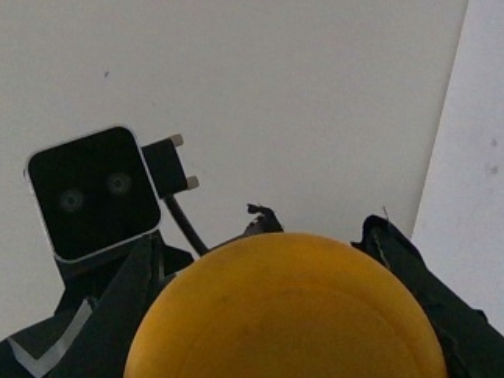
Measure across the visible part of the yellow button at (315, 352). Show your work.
Real size: about 3.6 cm
Opposite edges: (130, 352), (440, 352)
Size in pixels = 440 - 130 = 310 px
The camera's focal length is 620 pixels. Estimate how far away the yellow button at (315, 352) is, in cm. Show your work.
Depth = focal length * real size / size in pixels = 620 * 3.6 / 310 = 7.2 cm
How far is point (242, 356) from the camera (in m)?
0.067
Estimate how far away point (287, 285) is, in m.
0.070
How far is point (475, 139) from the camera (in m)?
0.691
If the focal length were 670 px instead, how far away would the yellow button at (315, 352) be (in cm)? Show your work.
Depth = focal length * real size / size in pixels = 670 * 3.6 / 310 = 7.8 cm
